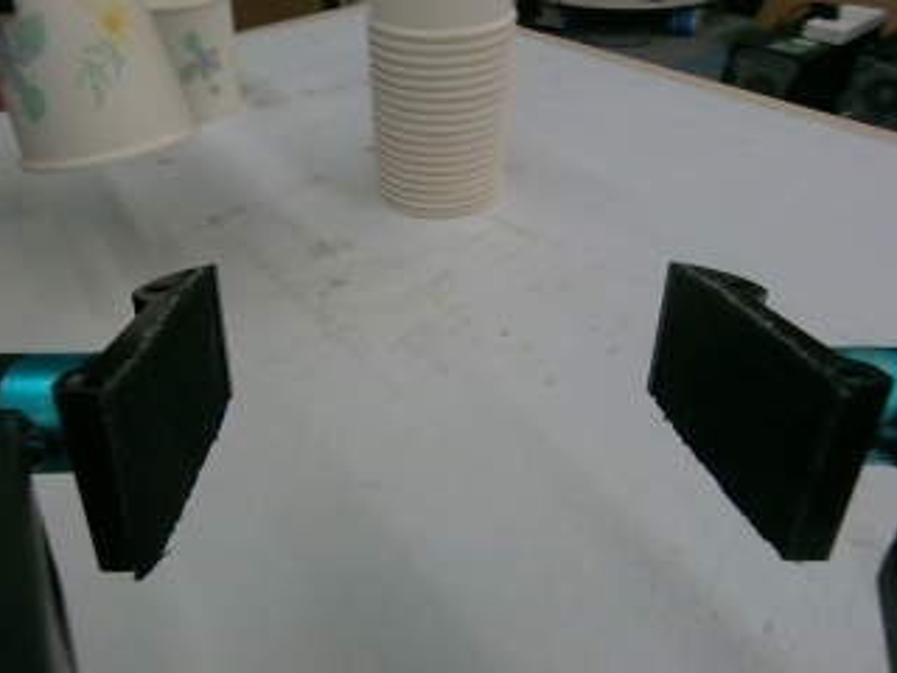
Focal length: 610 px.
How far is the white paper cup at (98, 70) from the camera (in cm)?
21.8
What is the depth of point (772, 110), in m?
0.415
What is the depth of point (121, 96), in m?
0.221
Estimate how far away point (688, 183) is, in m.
0.346
